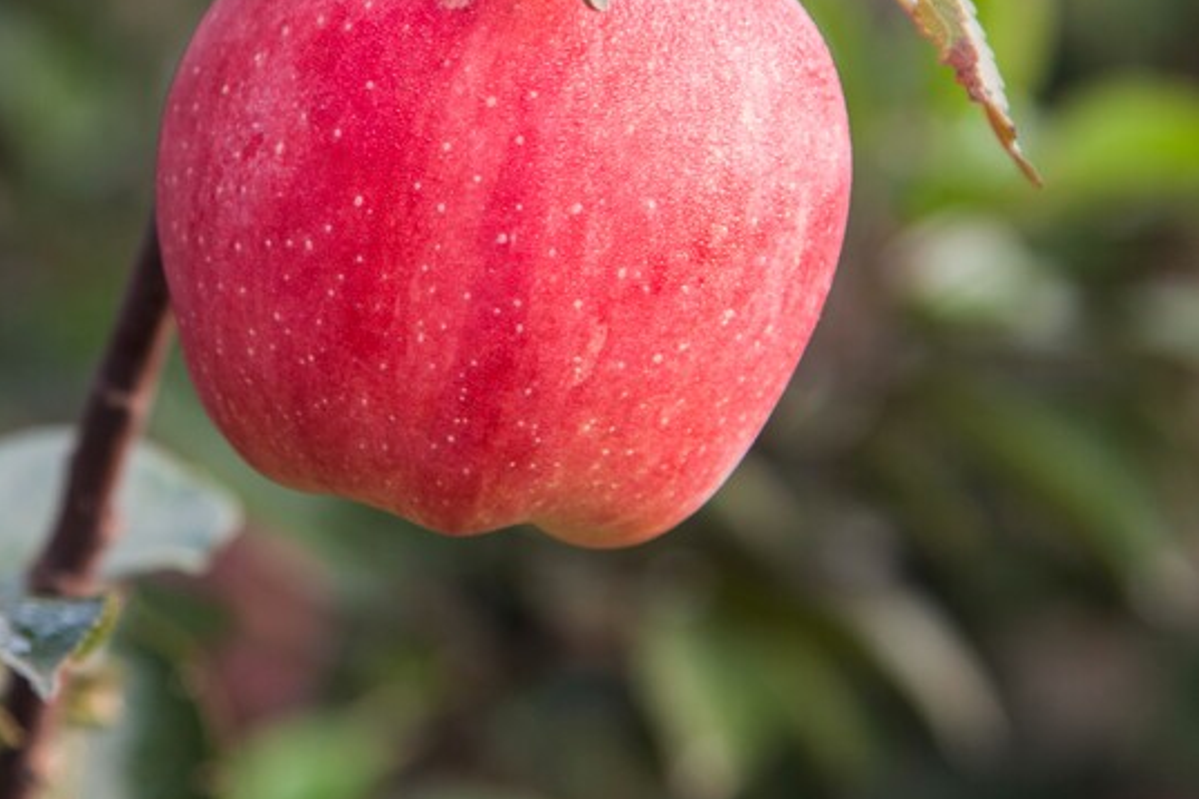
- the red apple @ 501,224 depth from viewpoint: 15.1 inches
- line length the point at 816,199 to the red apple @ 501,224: 1.6 inches
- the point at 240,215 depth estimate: 15.4 inches
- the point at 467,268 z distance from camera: 15.2 inches
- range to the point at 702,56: 15.3 inches
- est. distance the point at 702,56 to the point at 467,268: 1.4 inches
